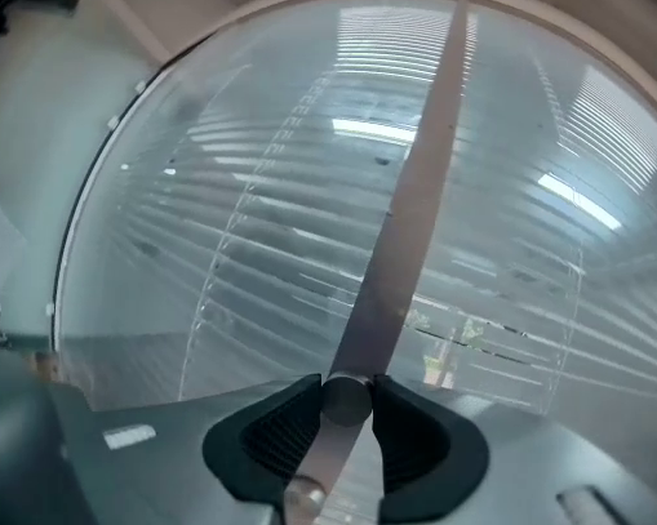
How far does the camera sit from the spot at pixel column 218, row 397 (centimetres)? It's roughly 6.2 centimetres from the lens.
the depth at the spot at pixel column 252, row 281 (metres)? It's roughly 0.185 metres from the lens.
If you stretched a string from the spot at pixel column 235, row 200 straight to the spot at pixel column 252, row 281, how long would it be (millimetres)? Best guess: 105 millimetres.
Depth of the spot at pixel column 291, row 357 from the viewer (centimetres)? I'd say 15.8 centimetres.
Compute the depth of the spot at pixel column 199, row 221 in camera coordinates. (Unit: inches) It's 9.0 inches away.
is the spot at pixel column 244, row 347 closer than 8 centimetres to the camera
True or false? false
